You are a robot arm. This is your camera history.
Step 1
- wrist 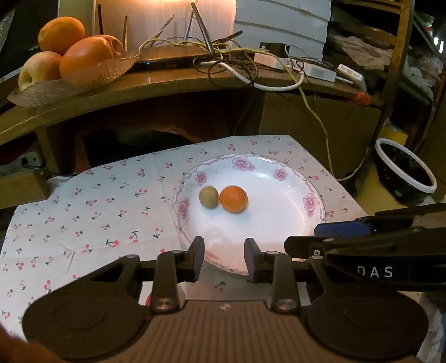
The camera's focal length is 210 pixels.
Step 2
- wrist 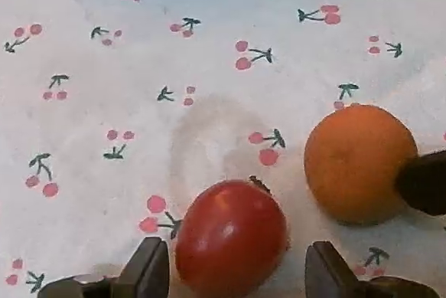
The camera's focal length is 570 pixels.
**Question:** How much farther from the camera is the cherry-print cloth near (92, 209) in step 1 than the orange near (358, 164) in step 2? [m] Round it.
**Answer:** 0.09 meters

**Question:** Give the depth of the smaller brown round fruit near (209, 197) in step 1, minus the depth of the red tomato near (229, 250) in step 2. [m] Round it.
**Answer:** 0.10 meters

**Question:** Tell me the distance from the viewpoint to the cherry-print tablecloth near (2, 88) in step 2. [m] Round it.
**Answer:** Around 0.22 meters

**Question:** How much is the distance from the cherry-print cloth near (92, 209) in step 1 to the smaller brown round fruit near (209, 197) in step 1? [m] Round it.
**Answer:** Around 0.17 meters

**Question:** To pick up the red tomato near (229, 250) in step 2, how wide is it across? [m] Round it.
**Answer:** Around 0.03 meters

